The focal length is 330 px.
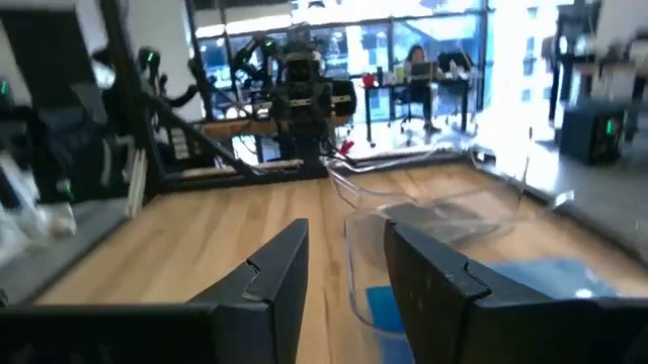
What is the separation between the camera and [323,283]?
39.5cm

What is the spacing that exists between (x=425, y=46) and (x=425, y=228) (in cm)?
393.2

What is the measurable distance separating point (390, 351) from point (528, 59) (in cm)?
438.9

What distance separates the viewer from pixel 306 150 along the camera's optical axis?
75.5cm

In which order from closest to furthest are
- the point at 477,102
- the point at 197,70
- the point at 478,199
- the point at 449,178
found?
the point at 478,199, the point at 449,178, the point at 197,70, the point at 477,102

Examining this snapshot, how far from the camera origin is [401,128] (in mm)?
4186

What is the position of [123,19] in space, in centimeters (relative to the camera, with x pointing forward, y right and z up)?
(64.5, -39.7, 32.5)

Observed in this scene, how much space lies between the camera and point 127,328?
0.034 metres

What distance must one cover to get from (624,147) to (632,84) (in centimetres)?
58.7

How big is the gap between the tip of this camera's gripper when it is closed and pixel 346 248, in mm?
365

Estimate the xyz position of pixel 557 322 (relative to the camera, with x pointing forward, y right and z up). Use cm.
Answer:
(3.9, 2.8, -1.7)

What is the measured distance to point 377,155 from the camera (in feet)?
2.754

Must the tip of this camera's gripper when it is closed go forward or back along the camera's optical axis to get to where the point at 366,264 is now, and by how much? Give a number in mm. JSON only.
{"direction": "forward", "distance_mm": 315}

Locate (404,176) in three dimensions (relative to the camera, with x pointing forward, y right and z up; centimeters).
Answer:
(71.7, 17.8, 1.5)

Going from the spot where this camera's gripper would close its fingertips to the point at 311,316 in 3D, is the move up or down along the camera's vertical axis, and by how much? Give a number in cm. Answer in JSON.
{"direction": "down", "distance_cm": 12.3}

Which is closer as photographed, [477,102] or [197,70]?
[197,70]

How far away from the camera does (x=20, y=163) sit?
0.701 meters

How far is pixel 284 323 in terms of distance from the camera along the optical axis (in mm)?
67

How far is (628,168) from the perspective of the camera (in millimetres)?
2532

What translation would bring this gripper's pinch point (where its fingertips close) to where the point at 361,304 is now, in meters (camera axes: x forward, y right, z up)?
(0.245, 0.031, -0.113)

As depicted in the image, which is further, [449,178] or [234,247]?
[449,178]

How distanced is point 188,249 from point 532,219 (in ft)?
1.720

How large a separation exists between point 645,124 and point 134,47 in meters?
3.513

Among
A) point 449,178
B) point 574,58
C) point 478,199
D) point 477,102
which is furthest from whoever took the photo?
point 477,102

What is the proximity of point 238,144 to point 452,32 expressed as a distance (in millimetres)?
3188

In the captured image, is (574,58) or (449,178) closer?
(449,178)

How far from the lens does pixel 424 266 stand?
0.074 metres
